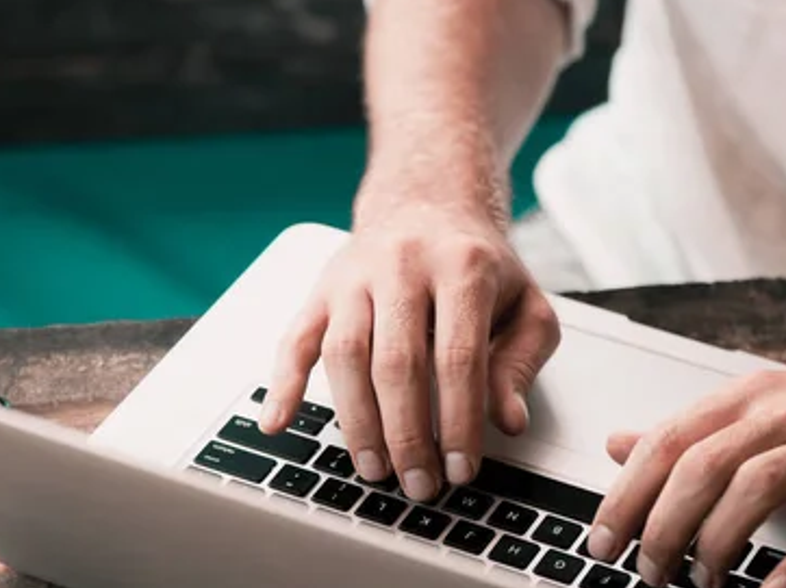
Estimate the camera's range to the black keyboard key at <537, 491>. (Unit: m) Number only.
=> 1.132
